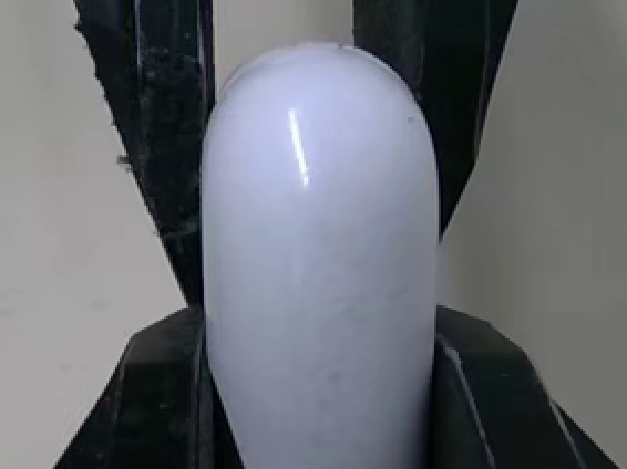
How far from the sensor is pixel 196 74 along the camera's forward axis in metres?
0.084

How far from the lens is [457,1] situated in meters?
0.090

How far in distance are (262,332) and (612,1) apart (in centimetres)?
18.8

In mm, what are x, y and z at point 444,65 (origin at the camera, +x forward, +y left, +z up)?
(92, -13, 17)

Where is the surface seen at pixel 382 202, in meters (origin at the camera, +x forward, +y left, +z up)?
(0.070, -0.005, 0.002)

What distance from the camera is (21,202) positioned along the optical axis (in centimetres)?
21.2

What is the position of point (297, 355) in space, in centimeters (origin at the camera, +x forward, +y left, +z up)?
(7.0, 0.1, -1.0)

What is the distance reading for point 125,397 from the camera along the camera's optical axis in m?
0.071

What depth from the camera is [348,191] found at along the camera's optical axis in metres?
0.069

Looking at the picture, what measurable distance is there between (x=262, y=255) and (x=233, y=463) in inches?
0.75

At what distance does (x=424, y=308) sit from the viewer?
7.5 centimetres

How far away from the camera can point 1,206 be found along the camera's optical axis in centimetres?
21.2

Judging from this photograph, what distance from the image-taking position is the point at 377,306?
0.231 ft

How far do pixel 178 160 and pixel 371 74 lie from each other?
0.023m

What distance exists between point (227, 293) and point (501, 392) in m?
0.024

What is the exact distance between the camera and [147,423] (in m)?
0.068
